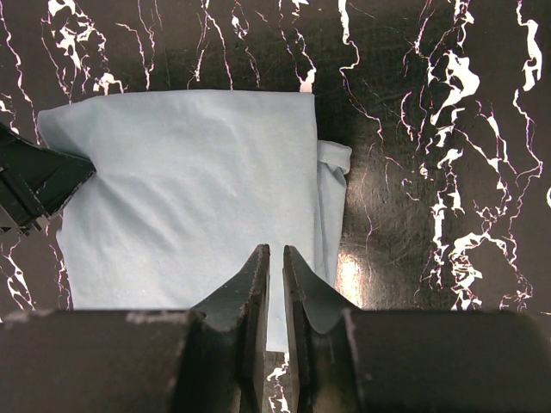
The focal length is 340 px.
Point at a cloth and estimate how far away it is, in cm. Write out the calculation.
Location: (209, 175)
Opposite edges: (64, 215), (341, 223)
Size in pixels = sqrt((341 - 64)^2 + (223 - 215)^2) = 277 px
Real size: about 25.7 cm
Distance from the camera = focal length * real size / size in pixels = 340 * 25.7 / 277 = 31.5 cm
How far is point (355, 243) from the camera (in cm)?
31.1
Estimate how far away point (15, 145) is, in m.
0.245
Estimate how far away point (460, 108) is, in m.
0.277
